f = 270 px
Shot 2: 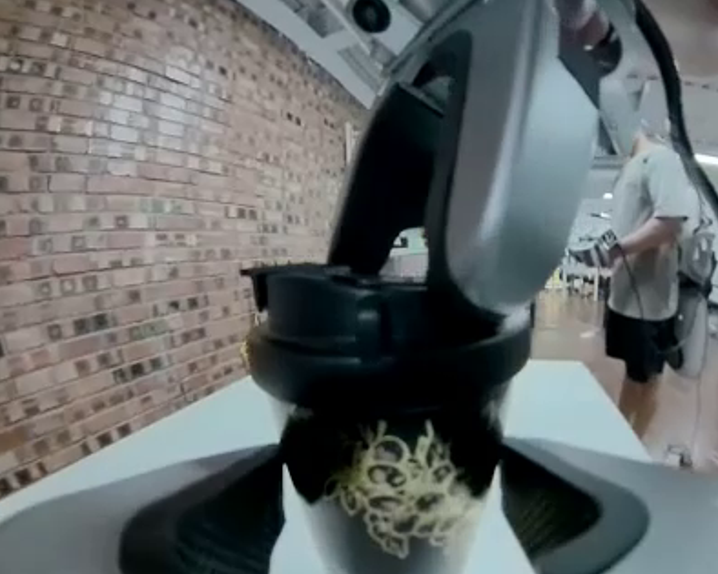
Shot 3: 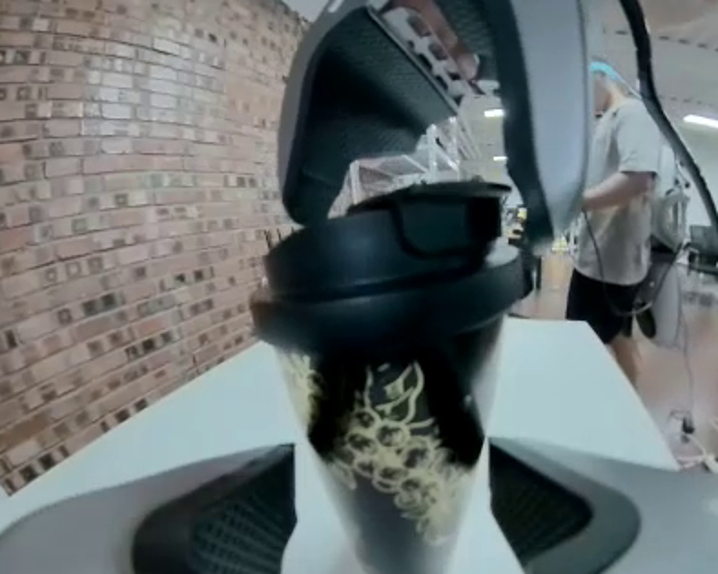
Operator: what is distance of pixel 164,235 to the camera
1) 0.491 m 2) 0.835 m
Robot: 2
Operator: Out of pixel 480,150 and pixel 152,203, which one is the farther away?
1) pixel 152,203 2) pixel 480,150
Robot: 2
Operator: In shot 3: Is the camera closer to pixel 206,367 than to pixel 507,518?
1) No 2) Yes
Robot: 1
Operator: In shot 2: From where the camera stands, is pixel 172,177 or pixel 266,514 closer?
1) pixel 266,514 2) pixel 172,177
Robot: 1
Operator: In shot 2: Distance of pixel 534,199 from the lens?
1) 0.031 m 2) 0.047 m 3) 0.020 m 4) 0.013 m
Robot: 2
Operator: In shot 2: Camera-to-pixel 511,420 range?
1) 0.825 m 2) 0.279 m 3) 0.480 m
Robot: 2
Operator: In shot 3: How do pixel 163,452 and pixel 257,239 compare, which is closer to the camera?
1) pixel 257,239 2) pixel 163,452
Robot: 2
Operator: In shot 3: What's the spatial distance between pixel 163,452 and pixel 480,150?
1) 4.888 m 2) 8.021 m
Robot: 1
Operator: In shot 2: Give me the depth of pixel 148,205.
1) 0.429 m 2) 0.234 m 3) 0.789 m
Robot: 3
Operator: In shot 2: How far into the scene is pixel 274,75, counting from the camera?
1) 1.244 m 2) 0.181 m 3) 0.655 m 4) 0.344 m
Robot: 1
